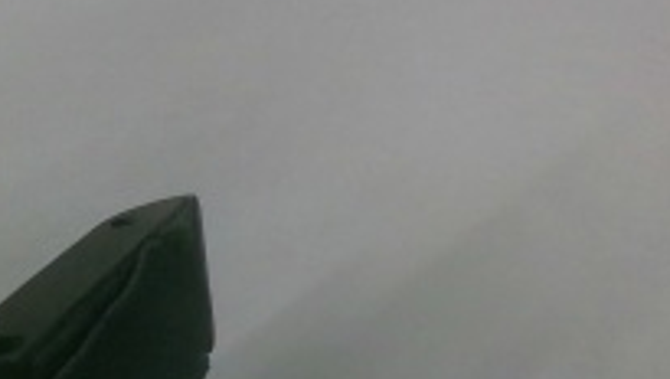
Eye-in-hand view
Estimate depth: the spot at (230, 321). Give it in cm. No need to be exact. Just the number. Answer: 13
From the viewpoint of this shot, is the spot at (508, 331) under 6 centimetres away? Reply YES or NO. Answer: NO
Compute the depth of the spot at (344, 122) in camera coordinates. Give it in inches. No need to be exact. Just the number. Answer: 6
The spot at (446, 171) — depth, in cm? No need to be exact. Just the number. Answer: 15
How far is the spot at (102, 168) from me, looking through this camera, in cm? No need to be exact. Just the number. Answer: 15
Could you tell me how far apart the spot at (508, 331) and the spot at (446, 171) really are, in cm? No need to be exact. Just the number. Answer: 4
